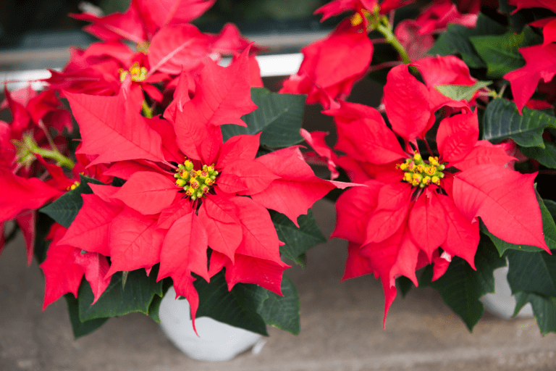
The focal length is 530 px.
1. Determine the distance from the red bract leaf at pixel <114, 129> to the flower center at pixel <422, 171>.
231 millimetres.
2. Roughly how far is the green leaf at pixel <468, 282> from the white ceramic pot at pixel <207, 330> in the actual scene?
248 millimetres.
3. farther from camera: the flower center at pixel <422, 171> or the white ceramic pot at pixel <207, 330>?
The white ceramic pot.
4. I need to know which of pixel <309, 182> and the green stem at pixel <393, 42> is farther from the camera.
The green stem at pixel <393, 42>.
5. The red bract leaf at pixel <114, 129>: more than 160 millimetres from the lens or not?
Yes.
6. Say the depth of the green leaf at pixel <468, 282>.
472 millimetres.
7. Between pixel <224, 148> and pixel <22, 289>, which is at greater depth?
Pixel <22, 289>.
8. For the log: distance between the green stem at pixel <393, 42> and pixel <6, 43>?
493 millimetres.
